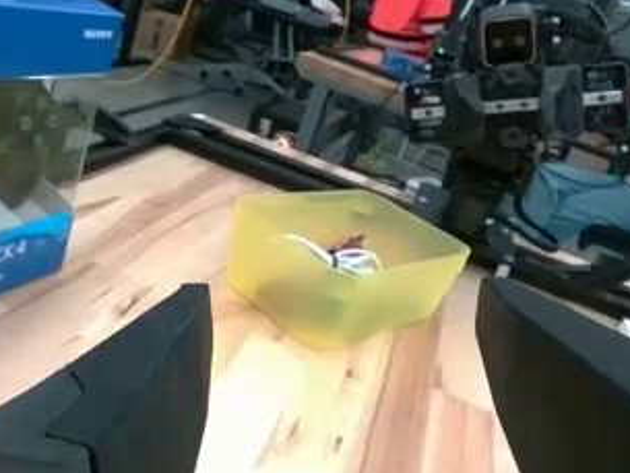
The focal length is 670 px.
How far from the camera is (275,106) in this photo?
282.6 cm

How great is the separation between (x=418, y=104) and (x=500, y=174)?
0.171 m

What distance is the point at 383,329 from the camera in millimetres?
541

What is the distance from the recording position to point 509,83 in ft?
1.911

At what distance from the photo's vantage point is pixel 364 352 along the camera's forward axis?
50.6cm

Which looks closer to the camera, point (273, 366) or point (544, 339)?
point (544, 339)

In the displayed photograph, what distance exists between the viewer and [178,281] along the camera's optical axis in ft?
1.669

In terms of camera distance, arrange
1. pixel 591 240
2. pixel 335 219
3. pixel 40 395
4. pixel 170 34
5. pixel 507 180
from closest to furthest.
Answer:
pixel 40 395 < pixel 335 219 < pixel 507 180 < pixel 591 240 < pixel 170 34

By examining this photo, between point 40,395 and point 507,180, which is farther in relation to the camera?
point 507,180

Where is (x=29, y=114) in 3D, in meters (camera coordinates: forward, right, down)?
(0.376, -0.166, -0.071)

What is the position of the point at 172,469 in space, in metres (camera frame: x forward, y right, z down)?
(0.081, -0.017, 0.028)

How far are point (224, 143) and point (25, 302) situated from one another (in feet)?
1.465

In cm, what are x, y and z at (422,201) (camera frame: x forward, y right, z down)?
(81.9, 12.9, -4.4)

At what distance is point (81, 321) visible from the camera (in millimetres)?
420

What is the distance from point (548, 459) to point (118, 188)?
595 mm

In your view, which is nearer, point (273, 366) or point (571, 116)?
point (273, 366)

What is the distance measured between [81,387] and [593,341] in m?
0.059

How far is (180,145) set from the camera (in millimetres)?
804

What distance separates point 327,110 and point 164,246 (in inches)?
62.47

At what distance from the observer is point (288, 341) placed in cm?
48.2

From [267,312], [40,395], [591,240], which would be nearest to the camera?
[40,395]

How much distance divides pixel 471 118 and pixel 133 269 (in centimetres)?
30.4

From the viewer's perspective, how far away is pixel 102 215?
0.567 meters
